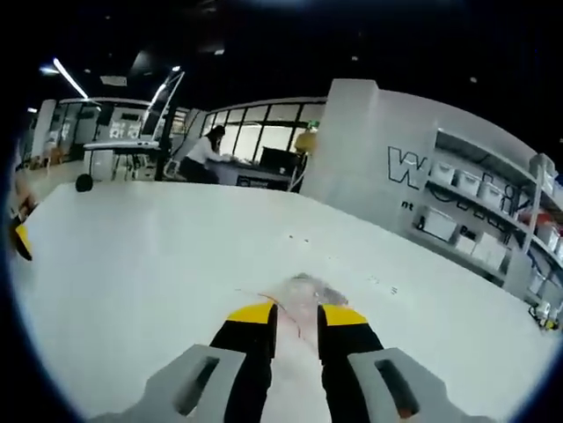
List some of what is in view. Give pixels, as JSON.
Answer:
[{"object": "white table", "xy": [132, 256]}, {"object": "bag", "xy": [303, 295]}]

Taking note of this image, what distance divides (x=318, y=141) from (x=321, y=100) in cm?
144.4

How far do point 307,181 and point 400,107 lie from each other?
6.173 ft

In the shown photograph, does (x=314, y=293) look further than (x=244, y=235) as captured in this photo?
No

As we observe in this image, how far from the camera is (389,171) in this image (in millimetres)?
2288

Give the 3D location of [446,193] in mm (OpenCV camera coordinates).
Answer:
(2012, -360, 1813)

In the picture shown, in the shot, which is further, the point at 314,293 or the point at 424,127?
the point at 424,127

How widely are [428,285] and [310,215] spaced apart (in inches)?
17.93

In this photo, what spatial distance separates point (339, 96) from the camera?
237.2cm

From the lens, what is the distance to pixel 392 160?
2.238 metres

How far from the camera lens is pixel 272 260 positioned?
290mm

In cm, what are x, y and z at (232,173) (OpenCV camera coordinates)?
(-74.0, -59.3, 218.8)

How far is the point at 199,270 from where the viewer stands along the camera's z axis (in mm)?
208

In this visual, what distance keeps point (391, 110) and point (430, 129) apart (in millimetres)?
641

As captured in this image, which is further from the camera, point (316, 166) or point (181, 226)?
point (316, 166)

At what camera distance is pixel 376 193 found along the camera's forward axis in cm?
240.7

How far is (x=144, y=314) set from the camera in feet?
0.372

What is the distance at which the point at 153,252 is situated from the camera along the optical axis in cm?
20.1
